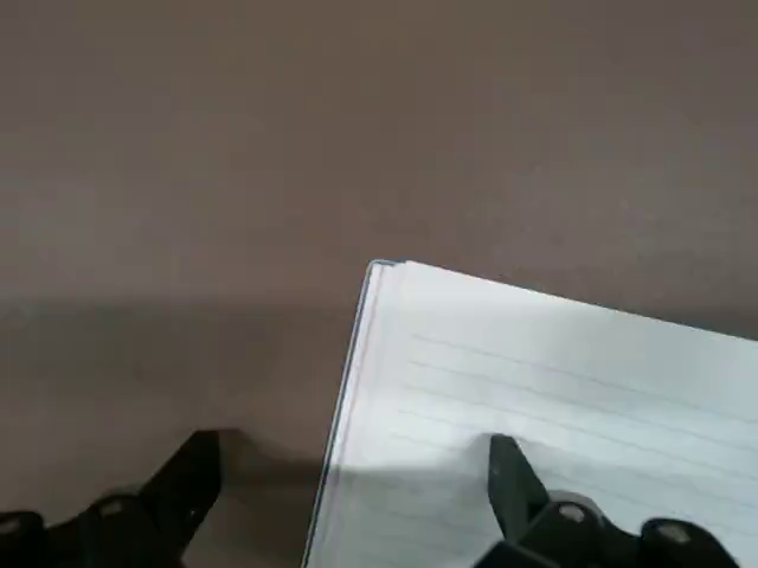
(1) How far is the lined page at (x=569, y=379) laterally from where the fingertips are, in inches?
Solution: About 2.6 in right.
